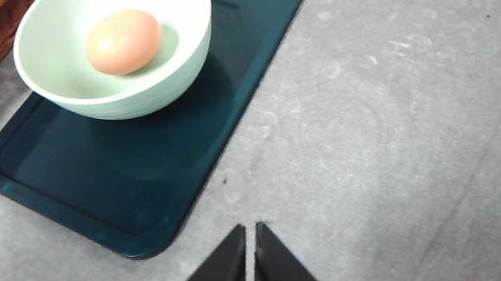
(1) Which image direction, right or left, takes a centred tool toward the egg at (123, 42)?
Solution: left
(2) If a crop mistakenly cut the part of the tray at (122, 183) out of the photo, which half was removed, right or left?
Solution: left
